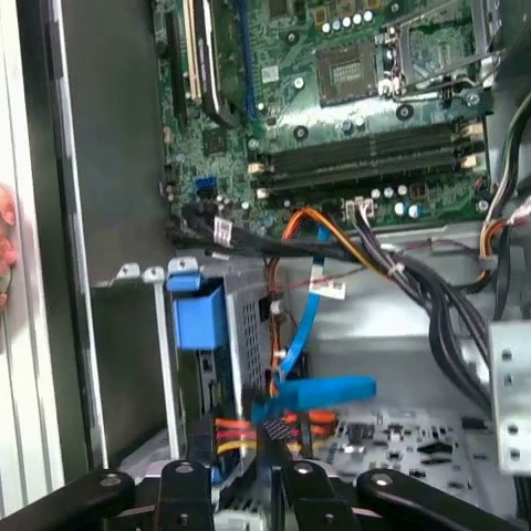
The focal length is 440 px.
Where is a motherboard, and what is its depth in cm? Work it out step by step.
Pixel: (329, 105)
Endpoints: (162, 117), (483, 117)
Size in the image = 483 − 162 = 321 px
Real size ≈ 24.9 cm
Distance = focal length × real size ÷ size in the image = 440 × 24.9 ÷ 321 = 34.1 cm
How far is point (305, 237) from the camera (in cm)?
33.2
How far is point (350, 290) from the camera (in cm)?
35.3
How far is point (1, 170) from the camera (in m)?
0.49
